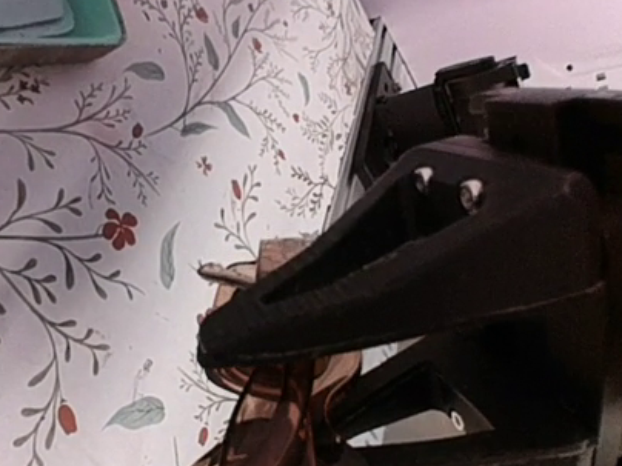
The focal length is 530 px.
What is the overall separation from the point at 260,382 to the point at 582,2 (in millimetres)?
683

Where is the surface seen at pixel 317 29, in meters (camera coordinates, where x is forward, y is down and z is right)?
(0.436, -0.177, 0.008)

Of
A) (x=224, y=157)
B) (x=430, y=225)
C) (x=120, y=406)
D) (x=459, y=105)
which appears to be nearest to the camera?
(x=430, y=225)

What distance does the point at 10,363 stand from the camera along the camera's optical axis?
143 mm

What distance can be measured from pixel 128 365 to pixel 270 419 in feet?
0.36

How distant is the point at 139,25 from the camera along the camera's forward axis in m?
0.23

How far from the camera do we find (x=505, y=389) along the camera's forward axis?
0.12m

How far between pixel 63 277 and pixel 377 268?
12.4 cm

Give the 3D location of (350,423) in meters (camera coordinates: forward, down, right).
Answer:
(0.128, 0.049, 0.011)

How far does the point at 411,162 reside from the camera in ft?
0.42

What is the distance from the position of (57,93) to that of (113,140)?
0.03 metres

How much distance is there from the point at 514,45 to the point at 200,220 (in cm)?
57.5

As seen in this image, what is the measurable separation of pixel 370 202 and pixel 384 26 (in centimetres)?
58.0

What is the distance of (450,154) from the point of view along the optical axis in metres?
0.12

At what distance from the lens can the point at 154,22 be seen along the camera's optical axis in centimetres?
24.6

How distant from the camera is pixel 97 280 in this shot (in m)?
0.18

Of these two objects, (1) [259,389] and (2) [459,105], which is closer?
(1) [259,389]

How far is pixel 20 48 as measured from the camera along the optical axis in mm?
154

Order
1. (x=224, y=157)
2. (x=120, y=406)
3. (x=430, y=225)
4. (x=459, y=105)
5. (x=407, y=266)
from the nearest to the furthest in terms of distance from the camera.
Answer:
(x=407, y=266)
(x=430, y=225)
(x=120, y=406)
(x=224, y=157)
(x=459, y=105)

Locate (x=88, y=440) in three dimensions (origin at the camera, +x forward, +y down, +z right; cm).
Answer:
(16.0, 7.2, -7.7)

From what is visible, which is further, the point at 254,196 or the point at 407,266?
the point at 254,196

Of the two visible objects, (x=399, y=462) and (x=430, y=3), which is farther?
(x=430, y=3)

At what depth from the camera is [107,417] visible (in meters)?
0.17
